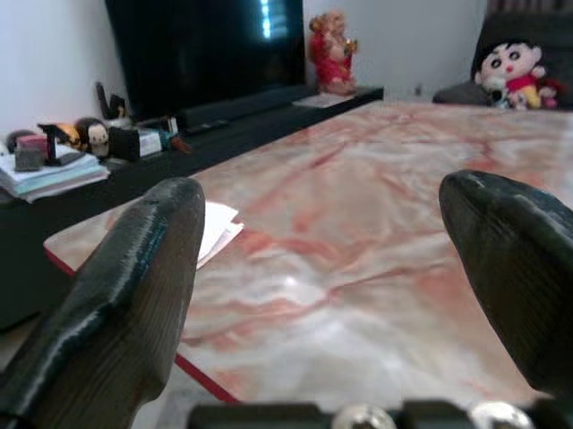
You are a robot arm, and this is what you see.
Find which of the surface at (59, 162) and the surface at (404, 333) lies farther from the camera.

As for the surface at (59, 162) and the surface at (404, 333), the farther away is the surface at (59, 162).

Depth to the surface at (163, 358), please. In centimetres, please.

The surface at (163, 358) is at a depth of 7.0 cm.

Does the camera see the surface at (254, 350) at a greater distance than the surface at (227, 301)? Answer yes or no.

no

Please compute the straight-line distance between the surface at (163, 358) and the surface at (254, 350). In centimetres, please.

Going straight from the surface at (163, 358) to the surface at (254, 350) covers 18.9 cm.

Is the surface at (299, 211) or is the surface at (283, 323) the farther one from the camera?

When the surface at (299, 211) and the surface at (283, 323) are compared by camera distance, the farther is the surface at (299, 211).

